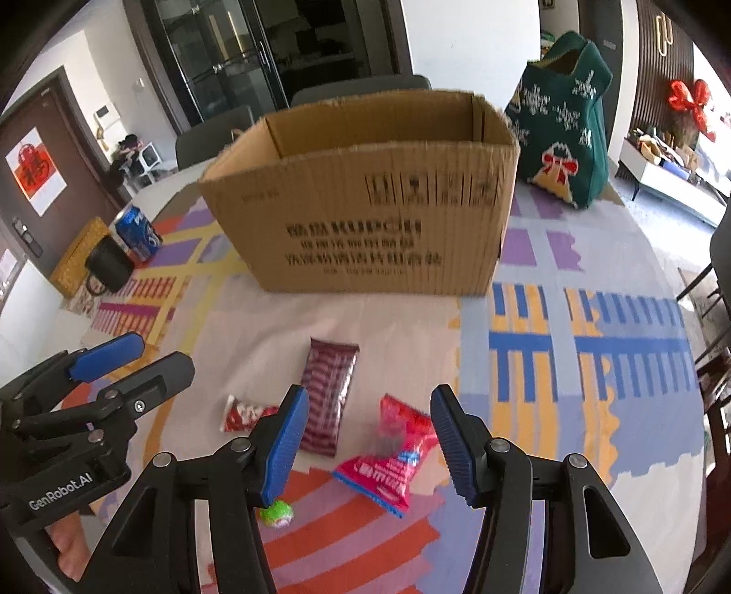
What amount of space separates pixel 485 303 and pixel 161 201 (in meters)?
0.843

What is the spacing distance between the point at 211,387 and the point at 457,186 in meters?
0.277

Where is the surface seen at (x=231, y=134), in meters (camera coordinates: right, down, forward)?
(-0.452, -0.589, 0.700)

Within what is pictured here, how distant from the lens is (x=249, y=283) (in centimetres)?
31.3

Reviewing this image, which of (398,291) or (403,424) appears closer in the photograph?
(403,424)

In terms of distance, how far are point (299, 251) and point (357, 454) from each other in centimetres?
17.0

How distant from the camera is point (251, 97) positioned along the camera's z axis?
3.932 feet

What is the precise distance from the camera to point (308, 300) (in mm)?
281

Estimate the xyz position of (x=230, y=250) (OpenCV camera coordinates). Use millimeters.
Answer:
(-198, -91, 360)

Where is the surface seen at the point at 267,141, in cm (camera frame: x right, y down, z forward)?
(-11.5, -19.6, 26.0)

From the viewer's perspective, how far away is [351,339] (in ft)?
0.820

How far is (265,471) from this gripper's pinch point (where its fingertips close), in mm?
71

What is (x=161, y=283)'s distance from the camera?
36.2 cm

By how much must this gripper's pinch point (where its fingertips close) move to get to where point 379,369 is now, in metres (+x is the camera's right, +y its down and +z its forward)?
(0.007, 0.009, 0.101)

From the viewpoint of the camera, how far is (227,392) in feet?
0.787

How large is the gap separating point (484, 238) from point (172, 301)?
39.3 centimetres

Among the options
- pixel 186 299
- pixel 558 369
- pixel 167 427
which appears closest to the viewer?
pixel 558 369

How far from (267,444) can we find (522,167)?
41.2 centimetres

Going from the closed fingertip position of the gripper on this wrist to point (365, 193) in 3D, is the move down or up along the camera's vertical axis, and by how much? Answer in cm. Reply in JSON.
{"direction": "up", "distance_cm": 11.4}

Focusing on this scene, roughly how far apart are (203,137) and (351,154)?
949 millimetres

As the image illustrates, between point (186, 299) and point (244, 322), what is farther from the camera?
point (186, 299)

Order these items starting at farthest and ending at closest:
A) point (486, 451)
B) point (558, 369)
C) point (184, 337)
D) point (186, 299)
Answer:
point (186, 299), point (184, 337), point (558, 369), point (486, 451)

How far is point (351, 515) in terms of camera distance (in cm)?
16.9

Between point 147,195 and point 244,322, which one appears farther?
point 147,195

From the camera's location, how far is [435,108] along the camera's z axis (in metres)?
0.219

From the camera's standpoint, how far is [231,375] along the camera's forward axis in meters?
0.249

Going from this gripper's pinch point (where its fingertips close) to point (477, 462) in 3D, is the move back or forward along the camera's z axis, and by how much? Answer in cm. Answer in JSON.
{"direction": "back", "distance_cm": 6.2}
